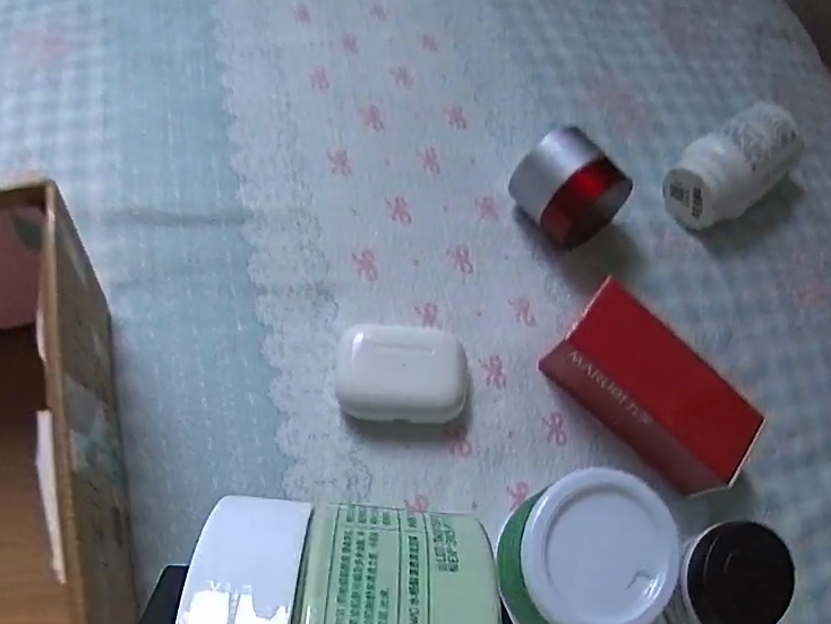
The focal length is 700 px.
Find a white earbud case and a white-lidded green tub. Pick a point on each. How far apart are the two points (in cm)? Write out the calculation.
White earbud case: pixel (403, 376), depth ≈ 30.4 cm
White-lidded green tub: pixel (590, 557), depth ≈ 25.1 cm
Gap across the image ≈ 9.9 cm
Depth gap = 30.4 - 25.1 = 5.3 cm
Straight-line distance = √(gap across the image² + depth gap²) = √(9.9² + 5.3²) = 11.2 cm
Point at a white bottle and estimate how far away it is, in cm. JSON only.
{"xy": [731, 169], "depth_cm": 32.4}
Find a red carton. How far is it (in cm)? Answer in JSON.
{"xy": [652, 387], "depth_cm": 28.5}
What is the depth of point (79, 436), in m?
0.22
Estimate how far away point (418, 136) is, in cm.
36.2
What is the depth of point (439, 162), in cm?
35.8
